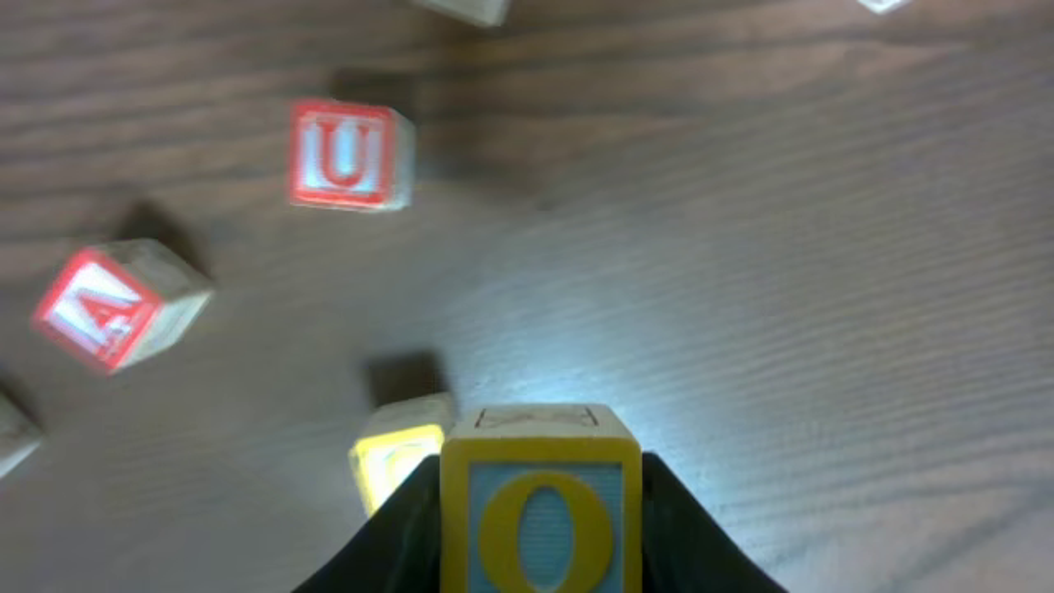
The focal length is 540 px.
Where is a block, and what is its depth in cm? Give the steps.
Position in the image: (539, 462)
Opposite edges: (442, 499), (641, 499)
Size in pixels = 641 − 442 = 199 px
Physical size ≈ 2.9 cm
Distance from the camera = focal length × physical size ÷ size in pixels = 540 × 2.9 ÷ 199 = 7.9 cm
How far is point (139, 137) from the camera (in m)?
0.188
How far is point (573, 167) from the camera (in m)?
0.194
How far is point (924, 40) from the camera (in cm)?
18.9
